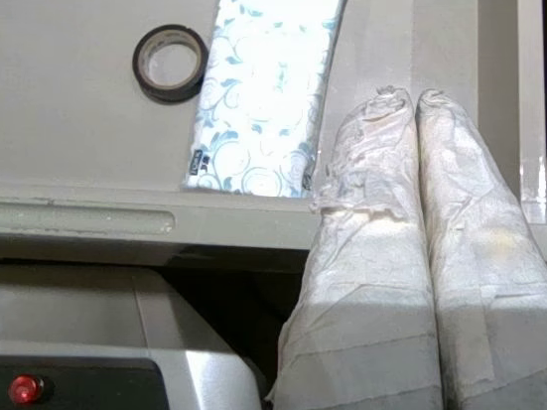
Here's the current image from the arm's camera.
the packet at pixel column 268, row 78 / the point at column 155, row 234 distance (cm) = 22.2
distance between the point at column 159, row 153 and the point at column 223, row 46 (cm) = 10.5
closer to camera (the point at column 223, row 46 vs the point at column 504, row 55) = point at column 504, row 55
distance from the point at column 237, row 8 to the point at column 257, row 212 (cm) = 26.6
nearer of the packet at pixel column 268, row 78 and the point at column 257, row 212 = point at column 257, row 212
